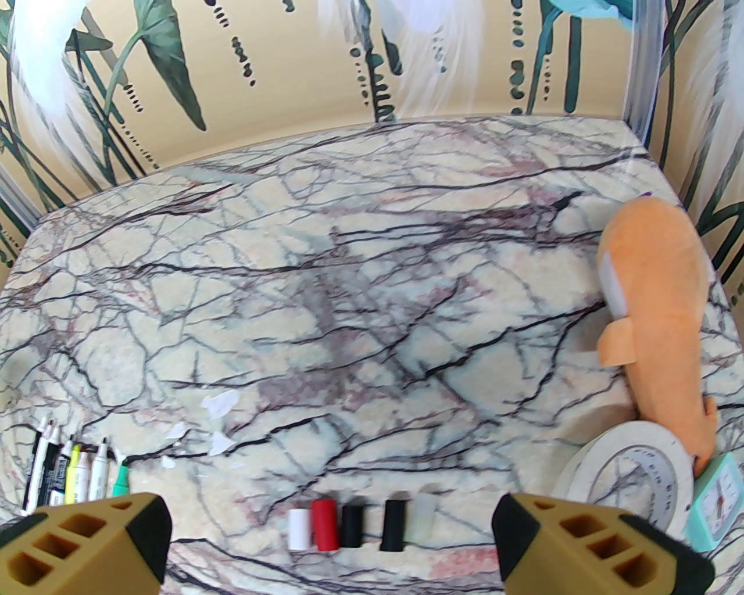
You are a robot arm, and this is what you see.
In which direction and by how much should the end effector translate sideways to align with the caps?
0.9 cm to the right

Which direction, up or down in its own view, must the hand go to point right at the tape roll?
down

What advance is still needed to bring the fingertips level with the tape roll?
roughly 6.2 cm

How far past the fingertips, in the pointing direction, is the orange plush?
roughly 11.5 cm

The tape roll, left of the hand or right of it?
right

how far do the fingers have to go forward to get to the caps
roughly 7.7 cm

What is the up/down distance the TCP must travel in the tool frame to align with the caps?
15.2 cm down

